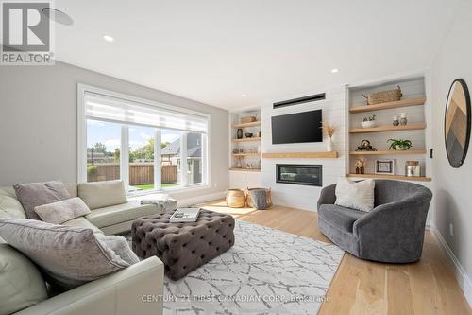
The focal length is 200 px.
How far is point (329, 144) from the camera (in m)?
4.016
